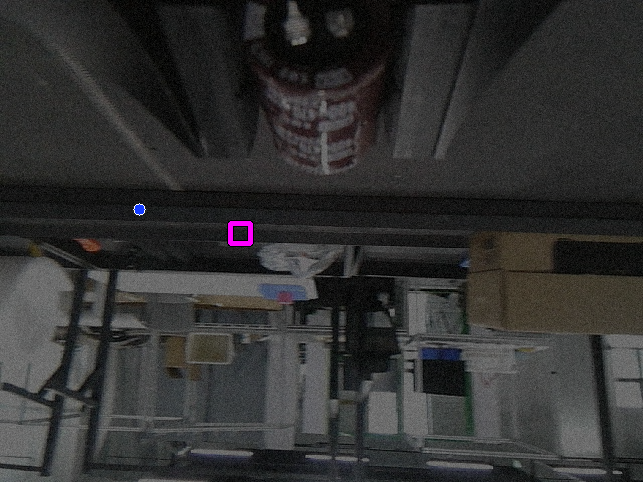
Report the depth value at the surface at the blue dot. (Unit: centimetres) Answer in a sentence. The camera is 112.0 centimeters from the surface at the blue dot.
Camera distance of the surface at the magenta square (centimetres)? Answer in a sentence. It's about 122.3 centimeters away.
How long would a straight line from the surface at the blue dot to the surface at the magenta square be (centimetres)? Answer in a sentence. I get 23.6 centimeters.
